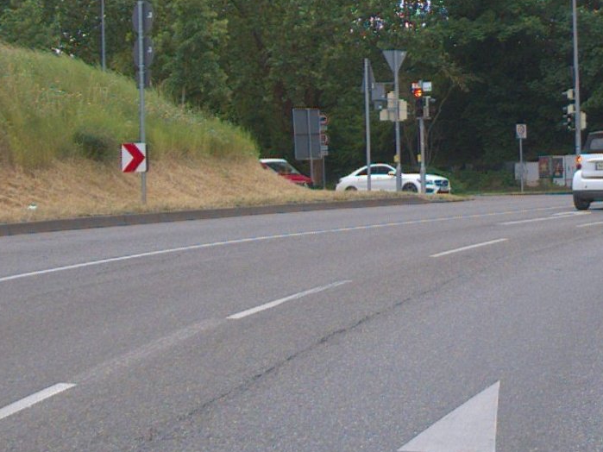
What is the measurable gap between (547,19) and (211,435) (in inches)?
2360

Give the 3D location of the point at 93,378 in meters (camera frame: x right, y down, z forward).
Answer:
(-1.27, 0.89, 8.80)

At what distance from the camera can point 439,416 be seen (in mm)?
7635

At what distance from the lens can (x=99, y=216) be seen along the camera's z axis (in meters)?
23.0

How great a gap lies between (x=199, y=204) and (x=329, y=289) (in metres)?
14.4

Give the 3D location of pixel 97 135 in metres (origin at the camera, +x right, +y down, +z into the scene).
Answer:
(-4.17, -1.77, 29.07)

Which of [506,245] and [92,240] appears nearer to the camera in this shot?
[506,245]

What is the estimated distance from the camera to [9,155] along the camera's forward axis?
26.4 m

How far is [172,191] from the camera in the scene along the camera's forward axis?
30.2 m

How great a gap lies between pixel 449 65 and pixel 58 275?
50269 millimetres

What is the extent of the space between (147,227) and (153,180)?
6.77 m

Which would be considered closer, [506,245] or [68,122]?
[506,245]

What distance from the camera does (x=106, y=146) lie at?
29068 mm

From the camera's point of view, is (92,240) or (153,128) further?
(153,128)

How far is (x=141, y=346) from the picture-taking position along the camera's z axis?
10172 mm

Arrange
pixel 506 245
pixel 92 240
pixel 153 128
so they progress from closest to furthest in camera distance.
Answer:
pixel 506 245 → pixel 92 240 → pixel 153 128

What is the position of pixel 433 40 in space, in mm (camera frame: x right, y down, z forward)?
(5963, -7962, 62464)

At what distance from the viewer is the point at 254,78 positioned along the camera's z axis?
64308 millimetres

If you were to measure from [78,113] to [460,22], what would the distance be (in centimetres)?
3685

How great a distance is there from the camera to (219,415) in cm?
769

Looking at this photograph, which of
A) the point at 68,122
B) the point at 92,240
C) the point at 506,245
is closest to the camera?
the point at 506,245

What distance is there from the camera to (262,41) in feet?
223

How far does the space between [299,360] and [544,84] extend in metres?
57.5
